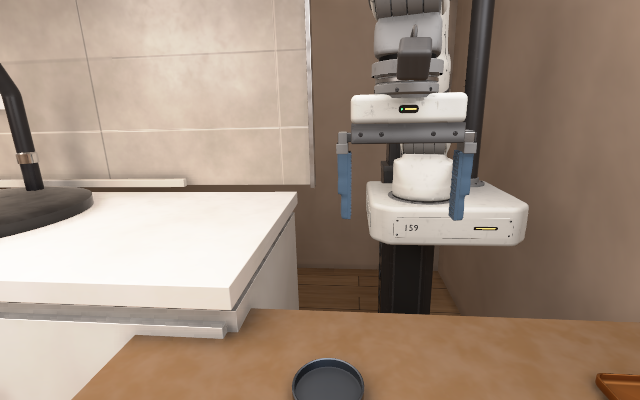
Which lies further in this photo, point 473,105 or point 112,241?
point 473,105

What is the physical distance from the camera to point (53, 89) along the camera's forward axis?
41.73 inches

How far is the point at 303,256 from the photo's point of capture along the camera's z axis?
2.48 meters

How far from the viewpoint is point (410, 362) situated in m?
0.46

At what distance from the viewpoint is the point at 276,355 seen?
479 millimetres

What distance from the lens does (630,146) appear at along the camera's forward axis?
73.2 cm

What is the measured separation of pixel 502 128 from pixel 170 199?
1.31m

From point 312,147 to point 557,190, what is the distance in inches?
29.93

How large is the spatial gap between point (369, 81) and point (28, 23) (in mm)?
1664

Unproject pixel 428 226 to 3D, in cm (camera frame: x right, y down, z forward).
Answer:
(23.7, 5.8, 71.0)

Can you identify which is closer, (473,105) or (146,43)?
(473,105)

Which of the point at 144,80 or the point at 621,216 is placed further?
the point at 144,80

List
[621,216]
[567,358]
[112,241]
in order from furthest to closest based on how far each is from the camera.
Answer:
[621,216] → [112,241] → [567,358]

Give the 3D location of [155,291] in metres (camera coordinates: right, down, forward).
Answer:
(-0.248, 0.138, 0.492)

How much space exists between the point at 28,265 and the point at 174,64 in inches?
27.12

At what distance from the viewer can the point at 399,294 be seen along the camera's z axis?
105.1cm

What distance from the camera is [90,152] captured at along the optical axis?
110.4cm

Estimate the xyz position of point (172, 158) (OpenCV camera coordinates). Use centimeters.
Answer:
(-48.9, -13.8, 108.0)

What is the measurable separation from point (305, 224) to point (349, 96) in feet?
3.13

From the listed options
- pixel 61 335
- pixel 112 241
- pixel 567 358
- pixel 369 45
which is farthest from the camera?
pixel 369 45

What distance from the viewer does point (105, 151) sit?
109.7 cm

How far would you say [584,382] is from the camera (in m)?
0.42

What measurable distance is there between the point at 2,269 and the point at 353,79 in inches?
77.24
